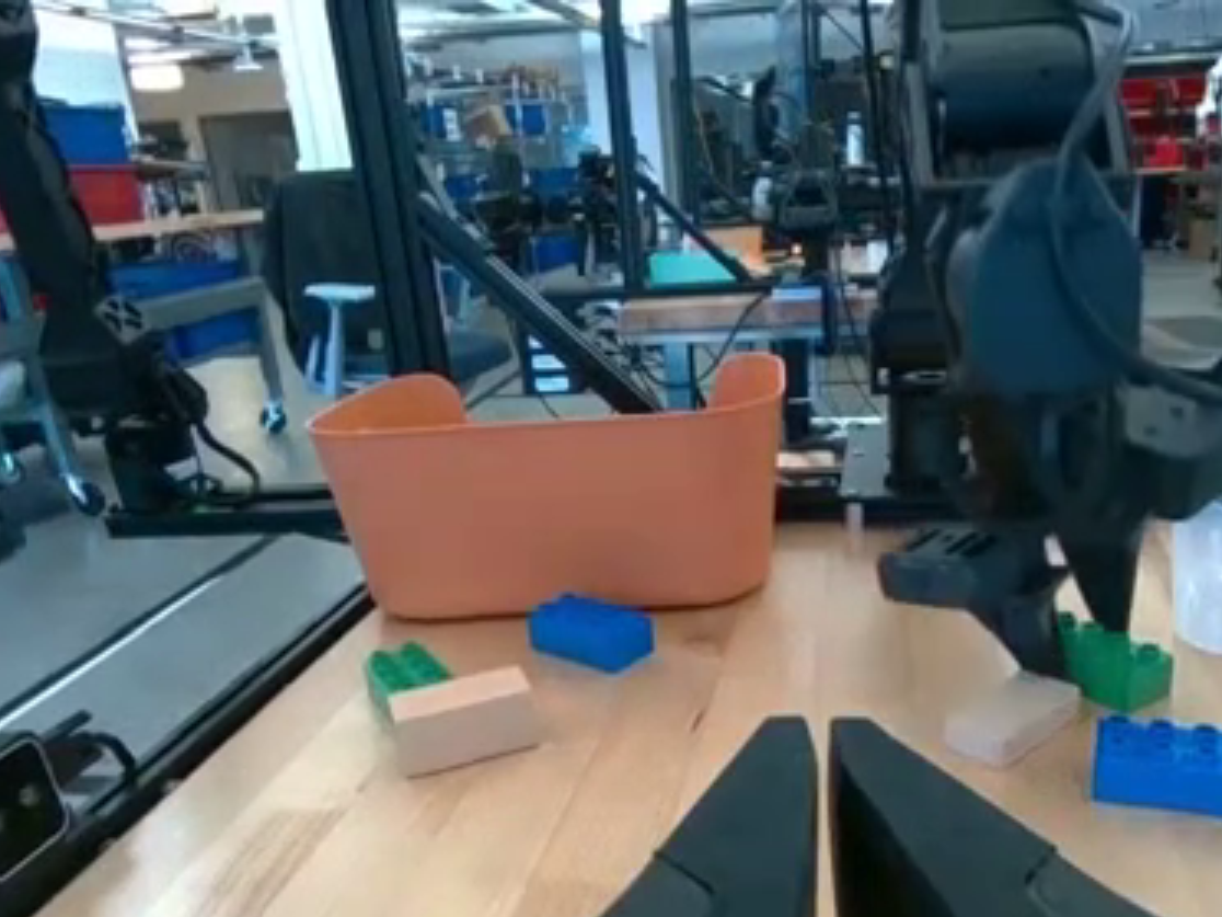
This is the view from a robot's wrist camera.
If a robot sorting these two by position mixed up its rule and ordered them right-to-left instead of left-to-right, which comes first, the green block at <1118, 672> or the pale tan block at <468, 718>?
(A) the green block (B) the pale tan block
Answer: A
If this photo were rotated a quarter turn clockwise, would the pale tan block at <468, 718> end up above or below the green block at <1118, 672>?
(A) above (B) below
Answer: A
